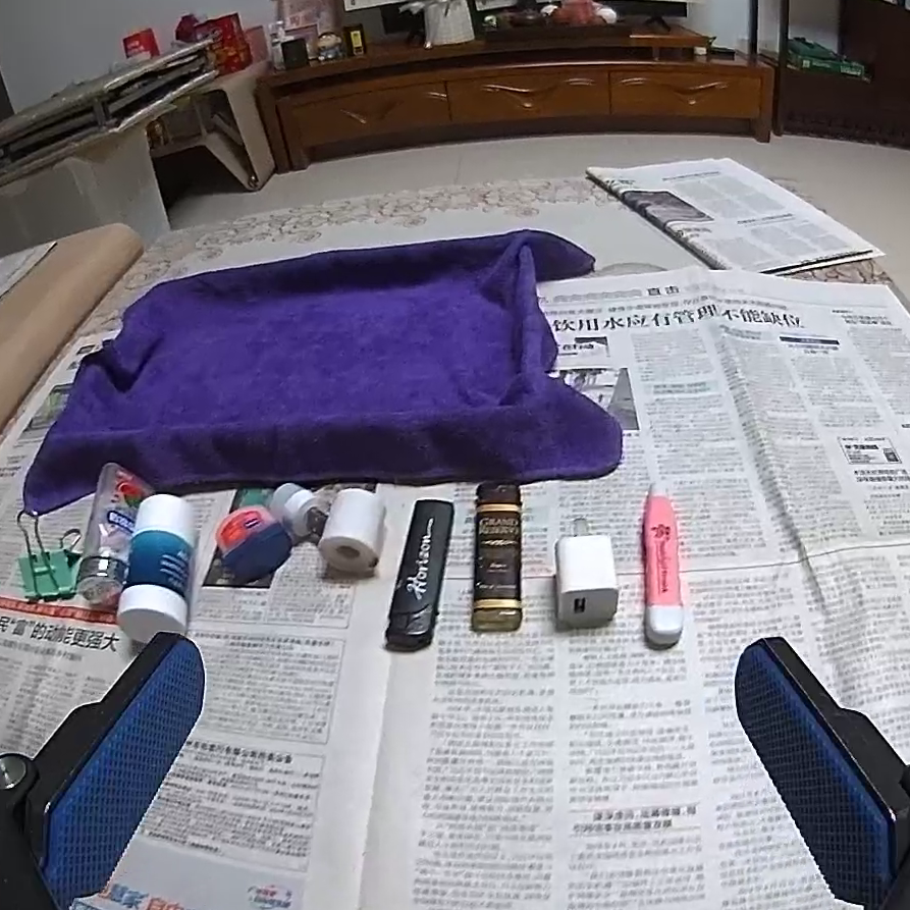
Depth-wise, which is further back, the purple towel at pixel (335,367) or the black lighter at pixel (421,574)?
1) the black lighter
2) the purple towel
2
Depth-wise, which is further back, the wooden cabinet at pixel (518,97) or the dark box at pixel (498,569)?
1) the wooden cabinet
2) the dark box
1
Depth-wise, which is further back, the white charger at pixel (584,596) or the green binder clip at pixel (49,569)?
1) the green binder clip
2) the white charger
1
